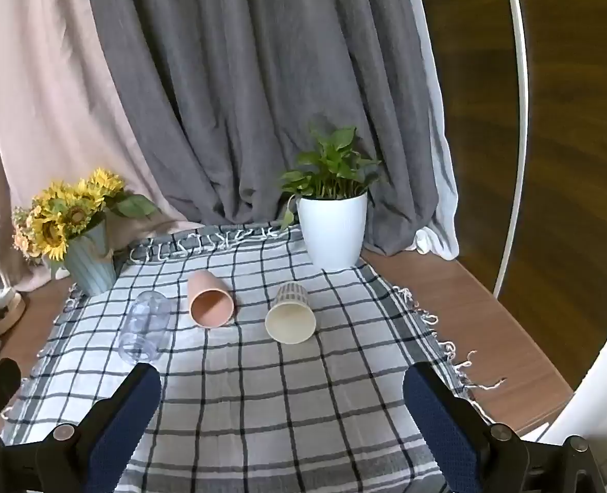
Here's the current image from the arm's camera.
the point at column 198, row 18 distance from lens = 0.54 m.
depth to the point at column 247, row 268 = 0.68 m.
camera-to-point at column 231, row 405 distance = 0.36 m.
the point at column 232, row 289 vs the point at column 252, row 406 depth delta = 0.25 m.
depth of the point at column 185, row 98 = 0.60 m.
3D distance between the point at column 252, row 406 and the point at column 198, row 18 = 0.75 m.
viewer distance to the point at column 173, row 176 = 0.73 m.
